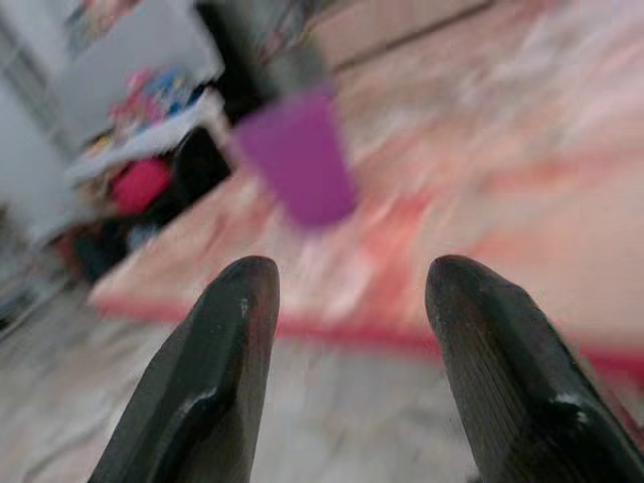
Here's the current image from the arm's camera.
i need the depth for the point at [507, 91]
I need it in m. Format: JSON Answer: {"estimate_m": 0.386}
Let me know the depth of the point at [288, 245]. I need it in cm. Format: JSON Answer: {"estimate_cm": 30.2}
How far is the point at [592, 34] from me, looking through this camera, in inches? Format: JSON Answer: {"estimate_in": 16.5}
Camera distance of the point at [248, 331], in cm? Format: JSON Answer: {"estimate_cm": 6.6}
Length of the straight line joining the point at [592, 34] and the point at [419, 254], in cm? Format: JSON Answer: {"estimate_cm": 37.0}
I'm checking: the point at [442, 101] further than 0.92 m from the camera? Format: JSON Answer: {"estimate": false}
